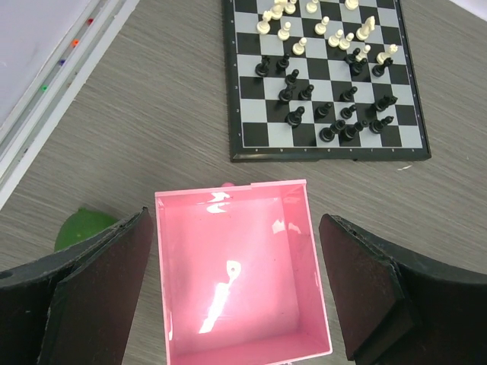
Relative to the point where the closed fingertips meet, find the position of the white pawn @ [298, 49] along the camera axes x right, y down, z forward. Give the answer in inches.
(3.0, -7.8, 9.6)

